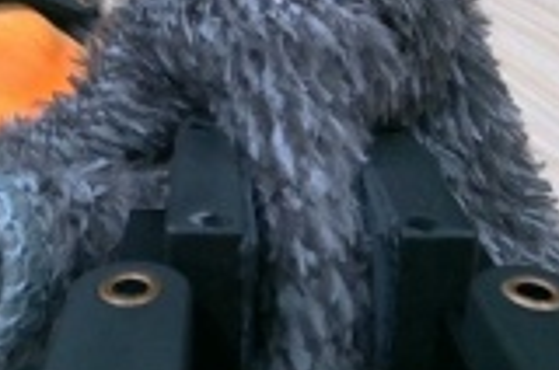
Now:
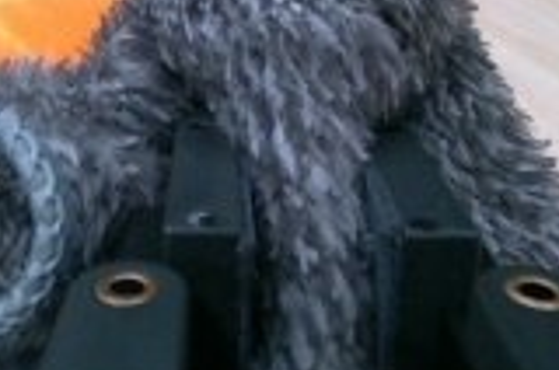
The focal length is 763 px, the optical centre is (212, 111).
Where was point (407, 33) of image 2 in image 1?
moved
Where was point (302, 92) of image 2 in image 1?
moved
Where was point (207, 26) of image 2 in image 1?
moved
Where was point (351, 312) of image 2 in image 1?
moved
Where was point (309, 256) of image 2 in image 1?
moved
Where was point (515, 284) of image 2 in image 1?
on the gripper
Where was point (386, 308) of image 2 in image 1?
on the gripper
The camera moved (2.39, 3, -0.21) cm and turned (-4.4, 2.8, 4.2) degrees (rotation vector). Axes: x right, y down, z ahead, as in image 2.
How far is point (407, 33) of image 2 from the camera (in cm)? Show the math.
Match in image 1: it moved, so can't triangulate
Depth ≈ 9.2 cm
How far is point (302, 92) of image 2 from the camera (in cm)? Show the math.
Match in image 1: it moved, so can't triangulate
Depth ≈ 8.7 cm
